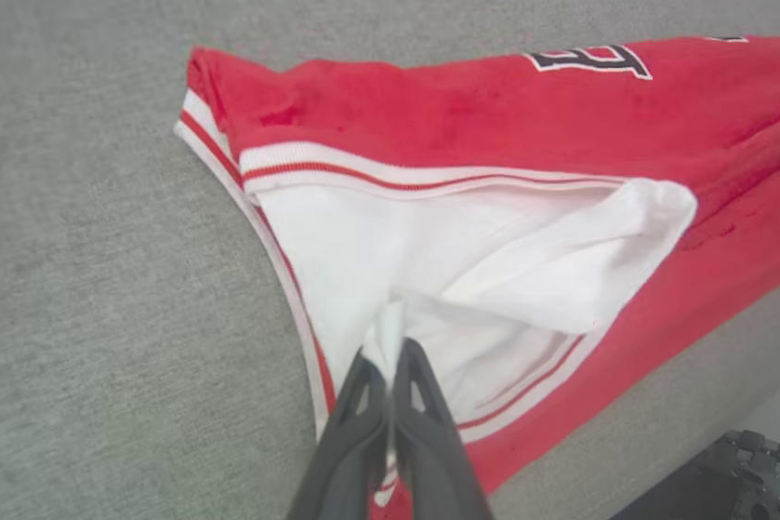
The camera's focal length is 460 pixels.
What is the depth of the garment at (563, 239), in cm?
21.7
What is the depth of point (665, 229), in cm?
18.5
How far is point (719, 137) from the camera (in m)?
0.234
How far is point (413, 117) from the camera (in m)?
0.183
